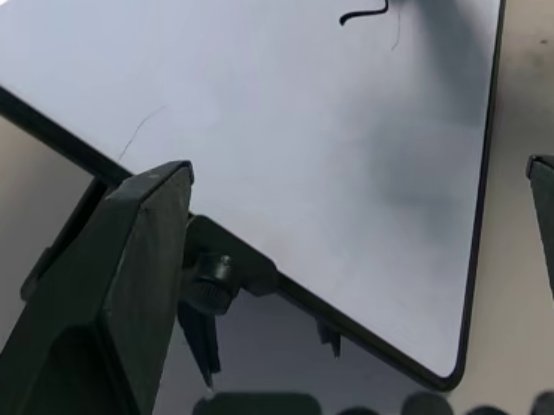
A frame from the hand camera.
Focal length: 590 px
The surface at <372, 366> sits 9 inches from the camera.
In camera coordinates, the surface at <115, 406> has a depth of 3 inches.
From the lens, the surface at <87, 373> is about 3 inches away.
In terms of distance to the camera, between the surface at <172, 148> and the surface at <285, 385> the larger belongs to the surface at <285, 385>.
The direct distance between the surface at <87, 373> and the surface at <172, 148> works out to 3 inches.
